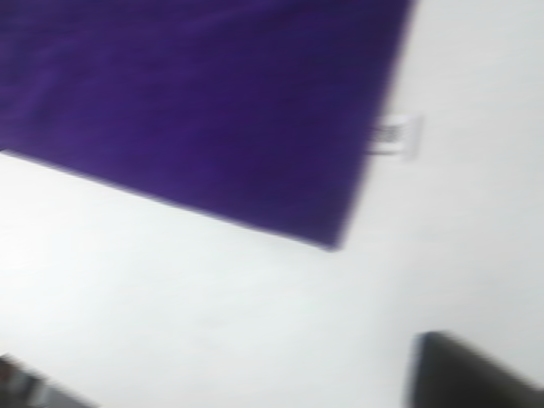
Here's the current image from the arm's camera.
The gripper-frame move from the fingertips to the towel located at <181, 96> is 0 inches left, 1 inch up and 10 inches forward.
